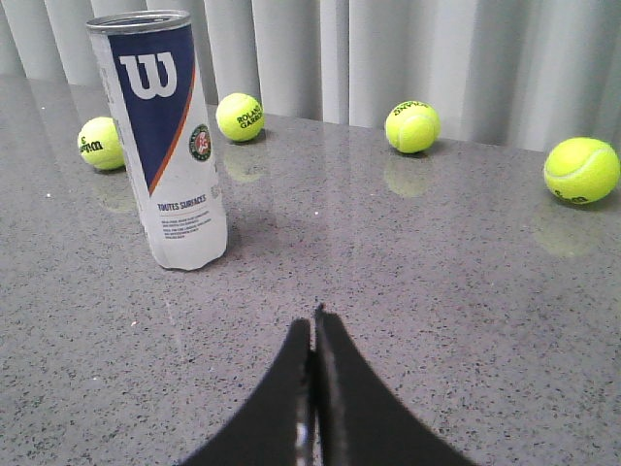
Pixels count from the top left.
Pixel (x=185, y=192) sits 0.386 m from the camera.
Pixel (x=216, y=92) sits 0.883 m from the camera.
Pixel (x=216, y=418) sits 0.297 m from the camera.
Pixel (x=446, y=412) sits 0.294 m from the camera.
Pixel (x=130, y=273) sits 0.431 m from the camera.
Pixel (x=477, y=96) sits 0.638 m from the camera.
